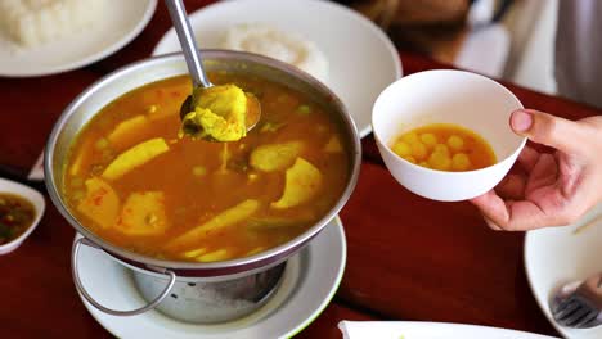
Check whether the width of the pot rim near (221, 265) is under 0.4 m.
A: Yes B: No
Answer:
A
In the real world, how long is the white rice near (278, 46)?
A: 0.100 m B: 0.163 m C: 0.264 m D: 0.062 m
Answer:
A
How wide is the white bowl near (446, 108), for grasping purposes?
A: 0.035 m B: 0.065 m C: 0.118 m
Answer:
C
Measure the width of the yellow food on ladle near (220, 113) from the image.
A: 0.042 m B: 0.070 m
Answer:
A
